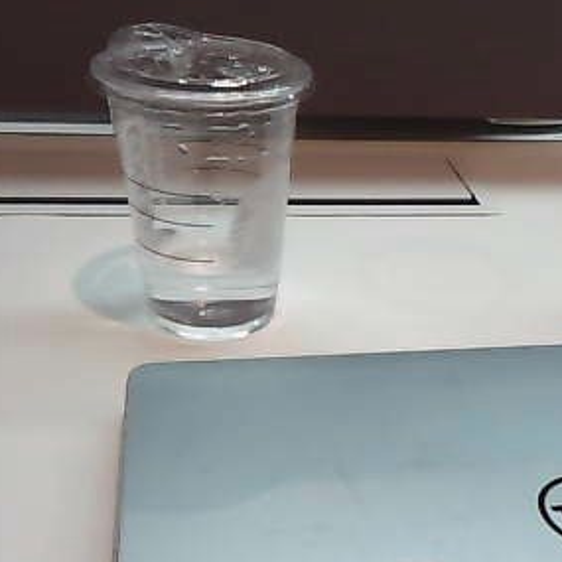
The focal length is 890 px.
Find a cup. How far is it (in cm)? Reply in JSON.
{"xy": [204, 103], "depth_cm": 36.6}
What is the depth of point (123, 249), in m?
0.512
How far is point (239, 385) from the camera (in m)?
0.368
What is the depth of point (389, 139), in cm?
71.4
